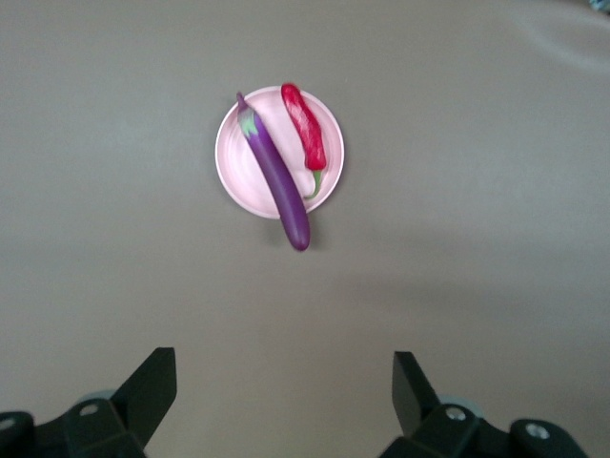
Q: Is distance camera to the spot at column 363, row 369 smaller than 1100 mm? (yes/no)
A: yes
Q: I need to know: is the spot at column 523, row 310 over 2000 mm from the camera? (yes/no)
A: no
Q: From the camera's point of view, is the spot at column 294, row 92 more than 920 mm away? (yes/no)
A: no
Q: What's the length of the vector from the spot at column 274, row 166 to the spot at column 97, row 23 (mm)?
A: 356 mm
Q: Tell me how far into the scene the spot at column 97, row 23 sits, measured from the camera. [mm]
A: 563 mm
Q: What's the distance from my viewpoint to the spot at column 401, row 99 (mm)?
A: 585 mm
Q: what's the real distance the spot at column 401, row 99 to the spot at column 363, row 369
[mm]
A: 456 mm
